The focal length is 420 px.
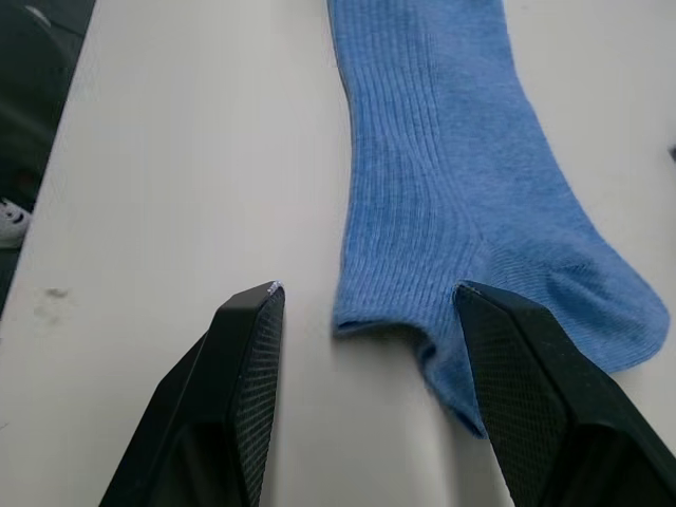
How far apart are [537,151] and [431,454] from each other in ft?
0.355

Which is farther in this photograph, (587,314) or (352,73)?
(352,73)

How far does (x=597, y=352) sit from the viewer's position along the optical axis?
0.362ft

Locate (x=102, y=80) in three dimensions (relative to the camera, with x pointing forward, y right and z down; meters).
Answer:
(0.123, -0.071, -0.052)

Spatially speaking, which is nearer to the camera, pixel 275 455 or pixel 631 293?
pixel 275 455

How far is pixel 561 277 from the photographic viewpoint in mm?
117

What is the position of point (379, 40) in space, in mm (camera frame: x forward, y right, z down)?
(146, 15, -76)

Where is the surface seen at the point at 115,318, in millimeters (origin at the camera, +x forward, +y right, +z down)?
(96, -52, 15)

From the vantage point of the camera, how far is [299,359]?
0.321 feet

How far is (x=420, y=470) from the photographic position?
9.5 centimetres

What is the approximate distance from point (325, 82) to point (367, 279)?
0.228 feet

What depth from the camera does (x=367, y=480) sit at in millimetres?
92

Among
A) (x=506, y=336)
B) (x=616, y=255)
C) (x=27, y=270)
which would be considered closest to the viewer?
(x=506, y=336)

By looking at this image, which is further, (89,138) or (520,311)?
(89,138)

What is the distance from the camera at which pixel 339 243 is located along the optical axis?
0.109m

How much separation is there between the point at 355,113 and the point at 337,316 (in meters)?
0.067

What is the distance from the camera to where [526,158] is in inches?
5.74

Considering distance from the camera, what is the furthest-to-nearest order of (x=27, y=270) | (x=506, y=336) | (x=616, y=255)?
(x=616, y=255), (x=27, y=270), (x=506, y=336)

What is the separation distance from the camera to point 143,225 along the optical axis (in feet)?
0.350

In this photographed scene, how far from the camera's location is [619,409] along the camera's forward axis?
0.192 feet

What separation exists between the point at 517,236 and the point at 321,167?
6.2 centimetres

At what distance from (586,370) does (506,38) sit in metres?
0.151

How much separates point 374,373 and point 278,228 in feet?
0.145
